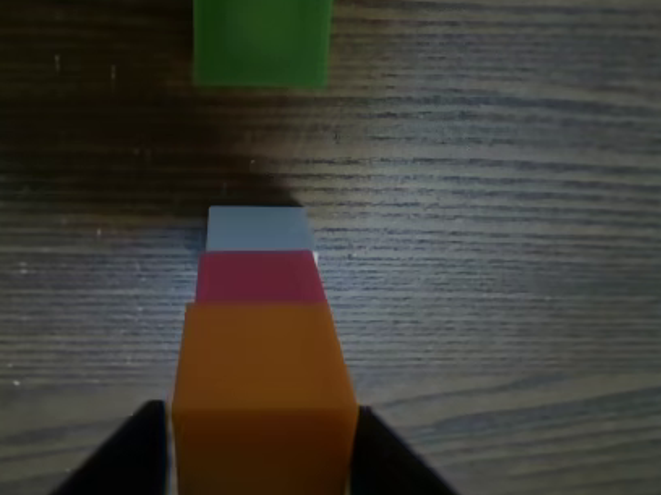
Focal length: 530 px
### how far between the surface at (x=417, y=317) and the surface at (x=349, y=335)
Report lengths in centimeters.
It comes to 2.1 cm.

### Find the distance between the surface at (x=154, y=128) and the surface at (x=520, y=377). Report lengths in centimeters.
approx 14.2 cm

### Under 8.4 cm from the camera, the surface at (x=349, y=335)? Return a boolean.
false

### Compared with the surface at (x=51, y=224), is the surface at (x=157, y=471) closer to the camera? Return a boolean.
true

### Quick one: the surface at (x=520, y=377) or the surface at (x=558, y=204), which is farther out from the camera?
The surface at (x=520, y=377), I'd say.

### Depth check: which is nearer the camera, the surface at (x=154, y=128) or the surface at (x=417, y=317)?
The surface at (x=154, y=128) is closer.

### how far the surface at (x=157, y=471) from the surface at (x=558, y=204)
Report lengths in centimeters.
Just about 12.7 cm.

